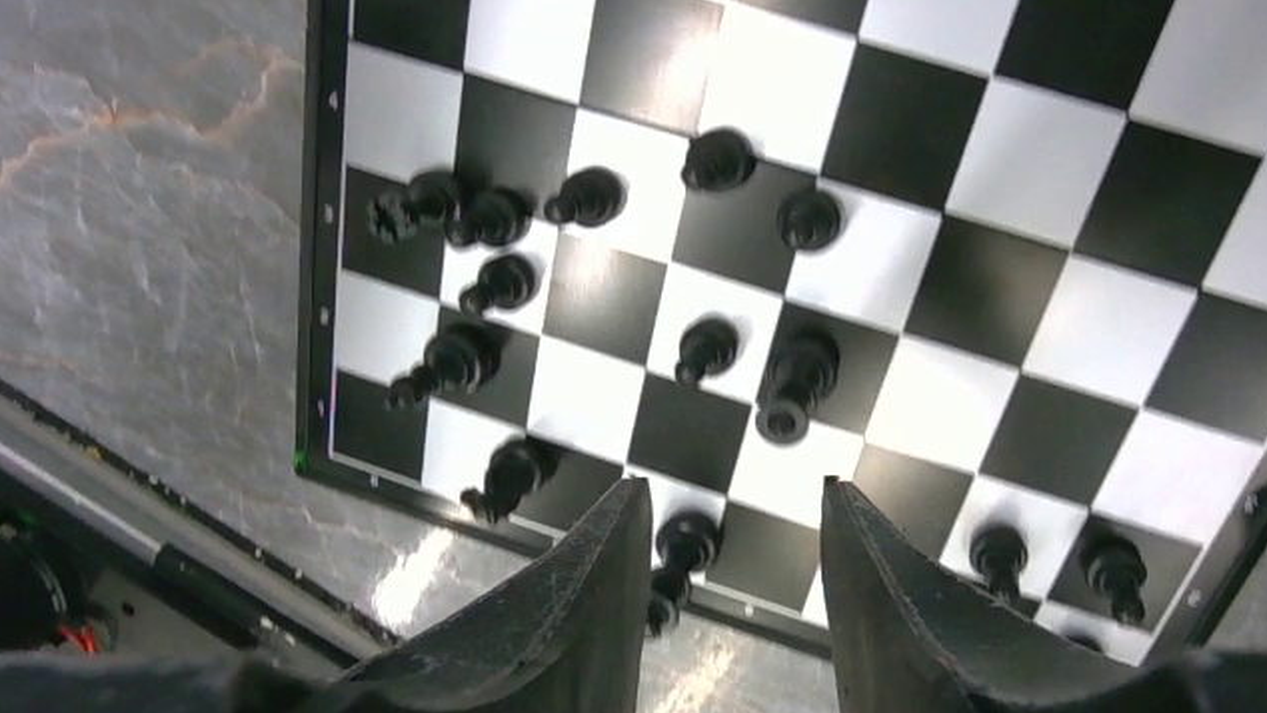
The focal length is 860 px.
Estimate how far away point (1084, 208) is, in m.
0.202
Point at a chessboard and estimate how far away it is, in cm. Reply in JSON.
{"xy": [1128, 144], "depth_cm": 19.5}
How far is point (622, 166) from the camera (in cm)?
22.0
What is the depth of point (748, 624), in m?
0.269
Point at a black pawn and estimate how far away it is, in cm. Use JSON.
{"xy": [800, 384], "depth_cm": 22.0}
